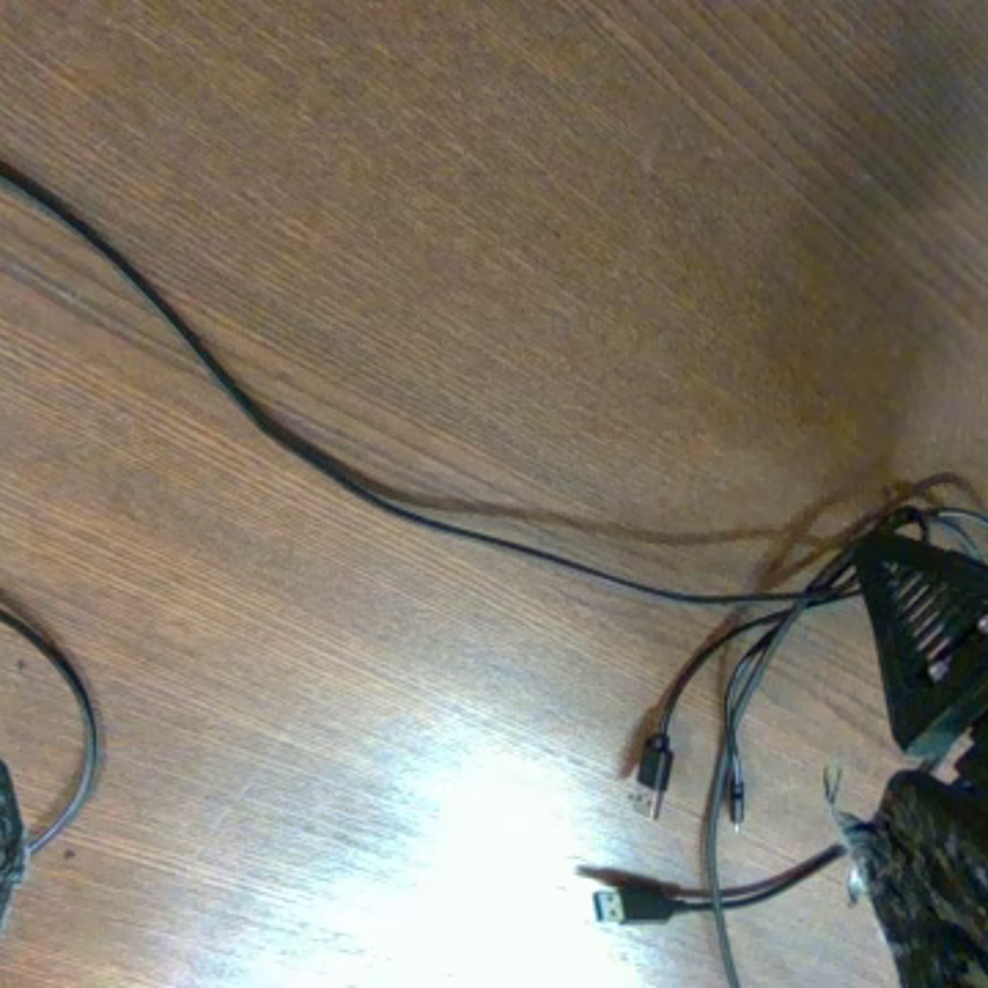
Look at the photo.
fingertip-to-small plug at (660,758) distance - 31.0 cm
